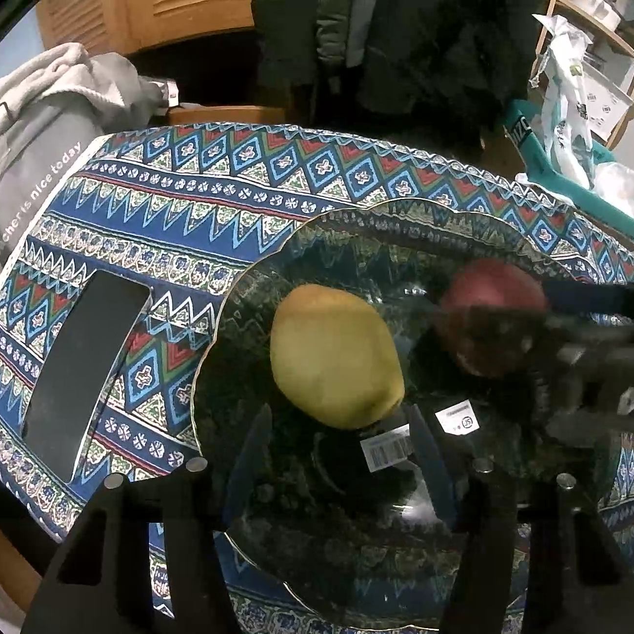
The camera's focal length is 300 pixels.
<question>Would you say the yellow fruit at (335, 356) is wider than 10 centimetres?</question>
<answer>no</answer>
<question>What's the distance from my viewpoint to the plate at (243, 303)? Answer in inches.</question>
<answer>6.0 inches</answer>
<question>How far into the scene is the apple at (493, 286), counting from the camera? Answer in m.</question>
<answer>0.141 metres</answer>
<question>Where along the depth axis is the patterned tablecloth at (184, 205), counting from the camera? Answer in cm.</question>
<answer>22.0 centimetres</answer>
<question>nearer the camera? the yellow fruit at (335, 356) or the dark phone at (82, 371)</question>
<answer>the yellow fruit</answer>
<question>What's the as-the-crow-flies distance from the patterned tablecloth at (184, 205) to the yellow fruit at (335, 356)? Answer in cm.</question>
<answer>19.8 centimetres</answer>
